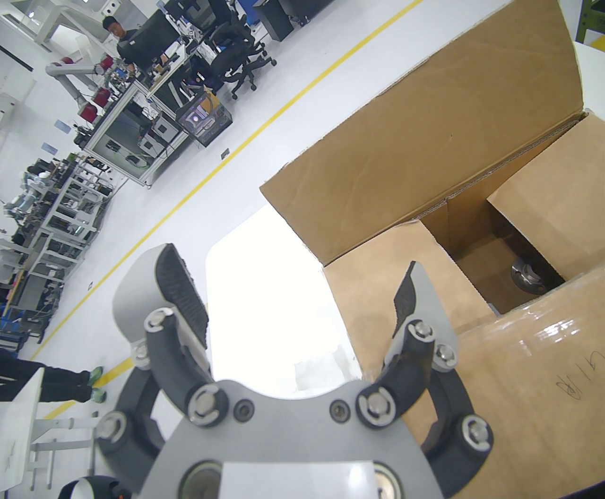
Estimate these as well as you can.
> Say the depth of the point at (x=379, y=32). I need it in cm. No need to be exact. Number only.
184
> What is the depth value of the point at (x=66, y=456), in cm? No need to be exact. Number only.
159
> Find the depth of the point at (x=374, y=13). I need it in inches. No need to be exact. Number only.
79
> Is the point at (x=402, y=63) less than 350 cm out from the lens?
Yes
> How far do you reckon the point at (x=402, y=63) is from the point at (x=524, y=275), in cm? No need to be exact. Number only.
198
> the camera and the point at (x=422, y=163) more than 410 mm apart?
No
